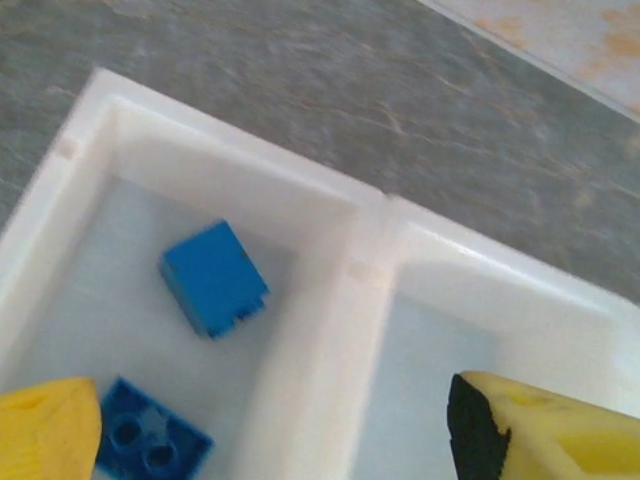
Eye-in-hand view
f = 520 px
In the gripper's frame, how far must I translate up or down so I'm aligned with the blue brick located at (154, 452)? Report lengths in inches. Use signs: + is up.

-4.0

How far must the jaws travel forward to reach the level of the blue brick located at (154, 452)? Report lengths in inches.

2.8

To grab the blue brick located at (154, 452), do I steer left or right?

left

